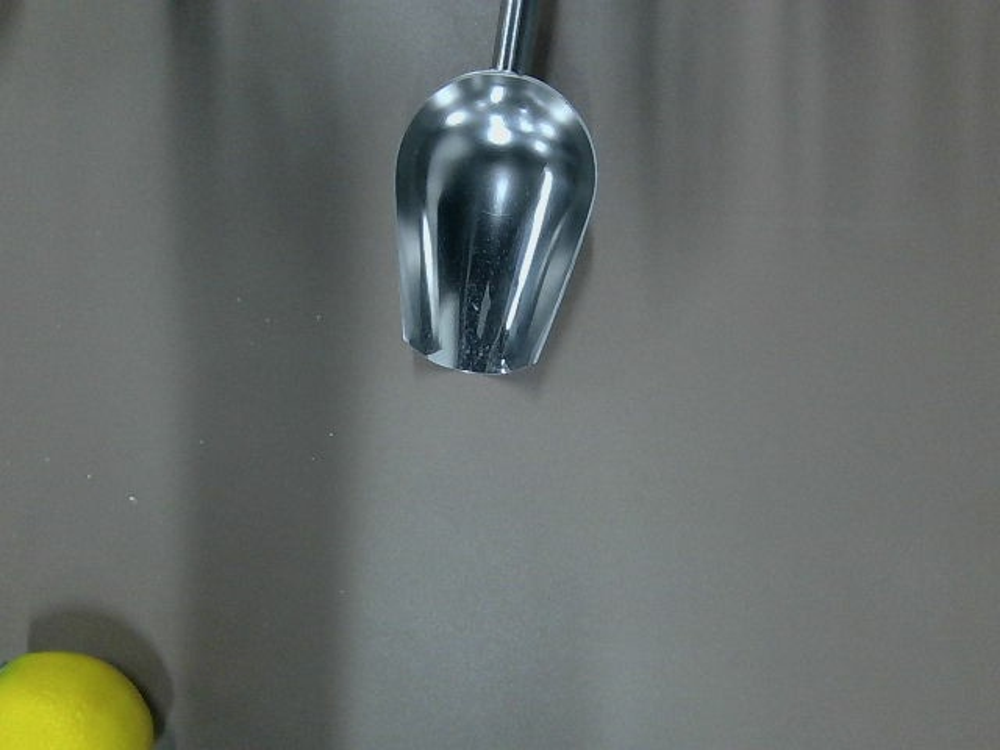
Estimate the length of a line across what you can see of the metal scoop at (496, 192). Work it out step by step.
Actual size: about 16.0 cm
Edge pixels: (496, 44), (496, 372)
Apparent size = 372 - 44 = 328 px
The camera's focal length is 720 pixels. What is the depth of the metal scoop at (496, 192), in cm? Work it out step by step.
Distance from the camera = focal length * actual size / apparent size = 720 * 16.0 / 328 = 35.1 cm
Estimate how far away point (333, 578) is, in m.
0.399
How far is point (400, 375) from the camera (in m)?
0.392
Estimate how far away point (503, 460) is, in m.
0.395
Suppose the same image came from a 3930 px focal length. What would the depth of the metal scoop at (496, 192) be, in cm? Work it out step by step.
Distance from the camera = focal length * actual size / apparent size = 3930 * 16.0 / 328 = 191.7 cm
